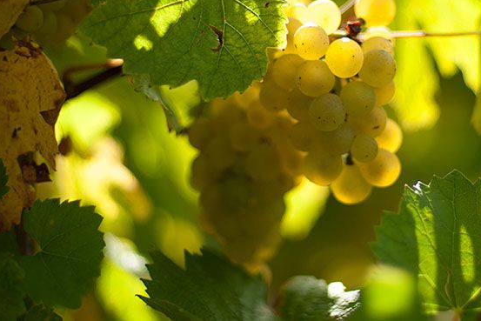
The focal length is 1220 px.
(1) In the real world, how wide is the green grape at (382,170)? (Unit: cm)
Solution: 1.4 cm
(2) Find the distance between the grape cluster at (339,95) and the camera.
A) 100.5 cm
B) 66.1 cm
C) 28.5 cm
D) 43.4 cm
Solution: D) 43.4 cm
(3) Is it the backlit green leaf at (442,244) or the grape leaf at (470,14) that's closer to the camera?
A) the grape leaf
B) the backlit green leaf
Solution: B) the backlit green leaf
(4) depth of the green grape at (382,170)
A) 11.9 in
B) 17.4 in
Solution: B) 17.4 in
